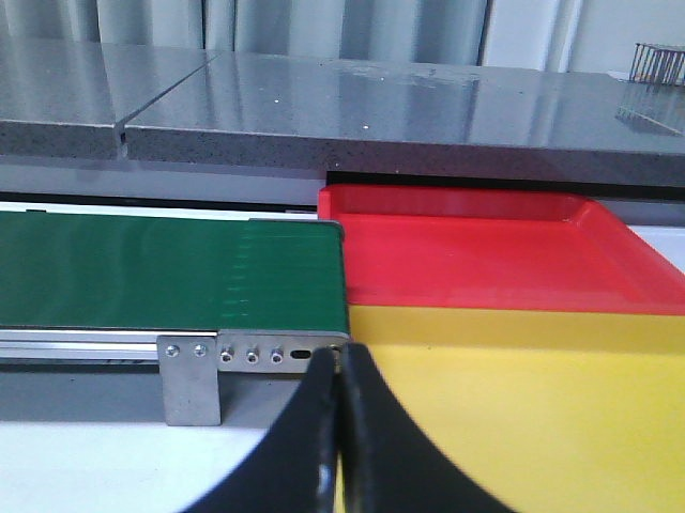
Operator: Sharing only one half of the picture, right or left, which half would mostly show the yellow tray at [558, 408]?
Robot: right
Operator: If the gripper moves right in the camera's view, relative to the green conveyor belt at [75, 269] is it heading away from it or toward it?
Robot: away from it
